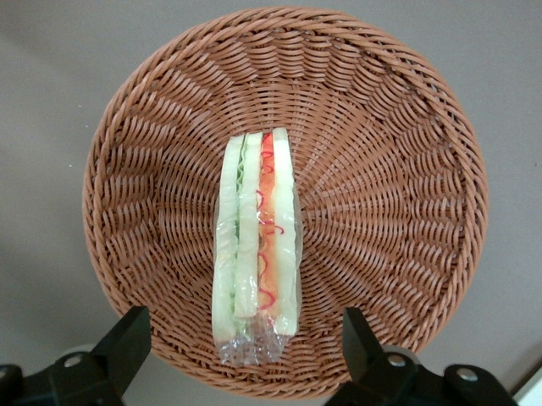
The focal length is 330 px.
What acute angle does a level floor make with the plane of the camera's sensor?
11 degrees
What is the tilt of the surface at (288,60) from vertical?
26 degrees
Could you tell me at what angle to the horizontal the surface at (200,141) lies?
3 degrees
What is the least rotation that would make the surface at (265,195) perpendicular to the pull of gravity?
41 degrees
